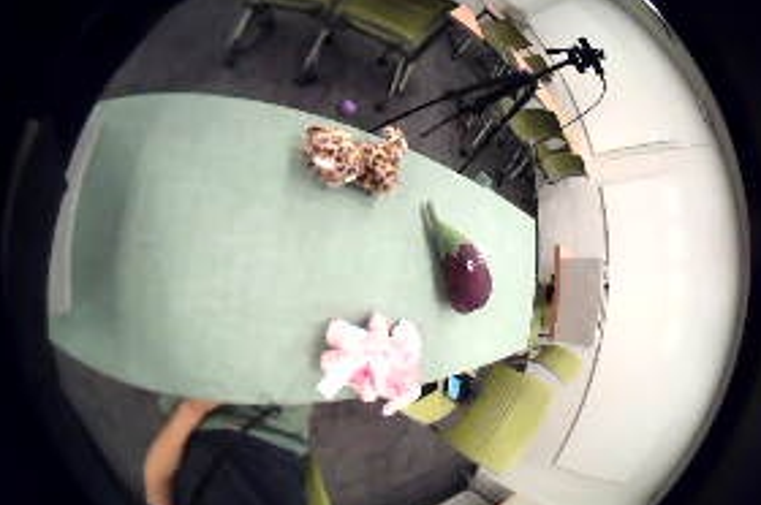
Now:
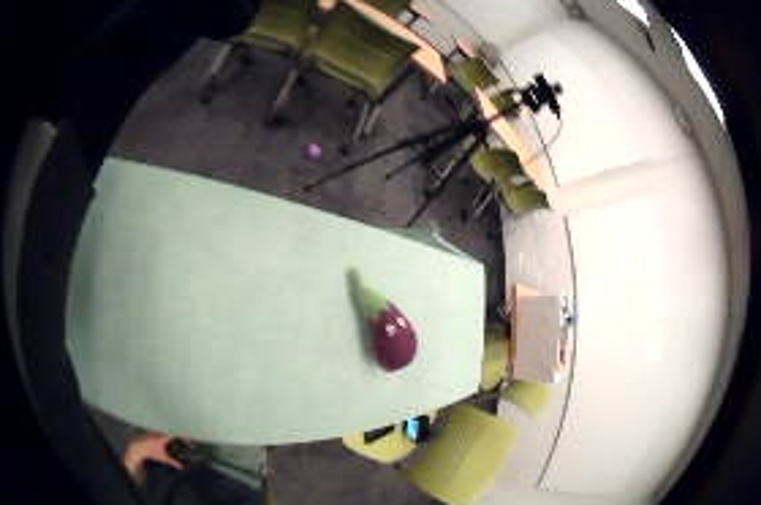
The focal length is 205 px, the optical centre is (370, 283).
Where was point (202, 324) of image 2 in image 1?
[268, 256]
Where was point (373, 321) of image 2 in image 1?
[452, 257]
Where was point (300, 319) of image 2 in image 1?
[377, 252]
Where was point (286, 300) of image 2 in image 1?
[363, 230]
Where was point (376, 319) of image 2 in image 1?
[456, 254]
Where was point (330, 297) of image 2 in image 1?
[406, 231]
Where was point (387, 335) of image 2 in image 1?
[467, 272]
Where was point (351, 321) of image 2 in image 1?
[424, 258]
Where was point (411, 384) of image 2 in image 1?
[478, 331]
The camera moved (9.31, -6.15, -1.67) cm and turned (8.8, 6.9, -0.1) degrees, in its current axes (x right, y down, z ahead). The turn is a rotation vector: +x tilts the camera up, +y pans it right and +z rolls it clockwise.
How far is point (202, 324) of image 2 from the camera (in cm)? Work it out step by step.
Match in image 1: (268, 256)
Lens distortion: too large to triangulate
Estimated depth ~ 25.3 cm
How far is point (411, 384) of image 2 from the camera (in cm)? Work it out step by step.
Match in image 1: (478, 331)
Lens distortion: too large to triangulate
Estimated depth ~ 46.4 cm
